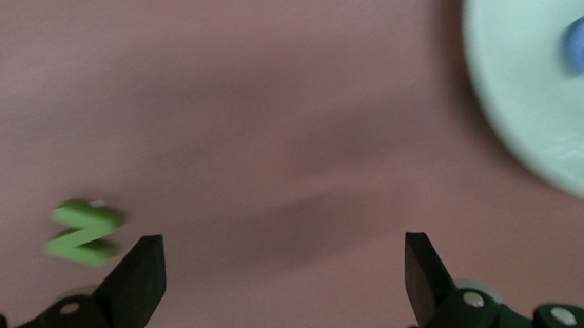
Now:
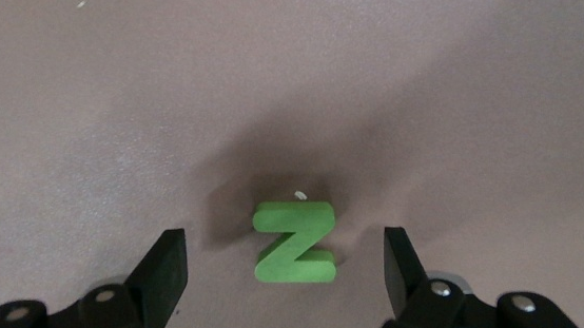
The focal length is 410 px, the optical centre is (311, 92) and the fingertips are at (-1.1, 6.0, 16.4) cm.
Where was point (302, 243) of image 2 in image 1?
[86, 236]
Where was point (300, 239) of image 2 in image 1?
[85, 234]
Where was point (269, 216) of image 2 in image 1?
[66, 213]
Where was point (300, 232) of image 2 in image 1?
[87, 229]
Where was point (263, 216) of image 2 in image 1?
[61, 212]
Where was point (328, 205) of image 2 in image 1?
[114, 216]
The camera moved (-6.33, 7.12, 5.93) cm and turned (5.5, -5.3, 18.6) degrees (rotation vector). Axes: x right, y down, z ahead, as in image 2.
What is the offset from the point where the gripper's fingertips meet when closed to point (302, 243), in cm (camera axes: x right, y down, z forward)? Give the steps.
Match in image 1: (86, 236)
Lens distortion: small
Without the rotation = (86, 236) rotated by (-5.5, 5.3, -18.6) degrees = (187, 334)
Parallax in x = 187 - 302 = -115 px
Pixels from centre = 187 - 311 = -124 px
Depth = (focal length · move right - pixels from centre · move ahead) / parallax = (410 · (-6.33) - (-124) · 5.93) / (-115) = (-2595.3 - (-735.32)) / (-115) = -1859.98 / (-115) = 16.2 cm
Right of the camera = (x - centre x) · depth / focal length = (302 - 311) · 16.2 / 410 = -0.4 cm
Down from the camera = (y - centre y) · depth / focal length = (243 - 92) · 16.2 / 410 = 6.0 cm
Offset = (right, down, depth) - fingertips = (-0.4, 6.0, 16.2) - (-1.1, 6.0, 16.4) = (0.7, 0.0, -0.2) cm
Is that point where the fingertips would close? yes
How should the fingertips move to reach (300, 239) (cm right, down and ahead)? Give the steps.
Match in image 1: (85, 234)
Lens distortion: small
Without the rotation = (85, 234) rotated by (-5.5, 5.3, -18.6) degrees = (185, 332)
Parallax in x = 185 - 300 = -115 px
Pixels from centre = 185 - 311 = -126 px
Depth = (focal length · move right - pixels from centre · move ahead) / parallax = (410 · (-6.33) - (-126) · 5.93) / (-115) = (-2595.3 - (-747.18)) / (-115) = -1848.12 / (-115) = 16.1 cm
Right of the camera = (x - centre x) · depth / focal length = (300 - 311) · 16.1 / 410 = -0.4 cm
Down from the camera = (y - centre y) · depth / focal length = (239 - 92) · 16.1 / 410 = 5.8 cm
Offset = (right, down, depth) - fingertips = (-0.4, 5.8, 16.1) - (-1.1, 6.0, 16.4) = (0.7, -0.2, -0.3) cm
Is that point where the fingertips would close? yes
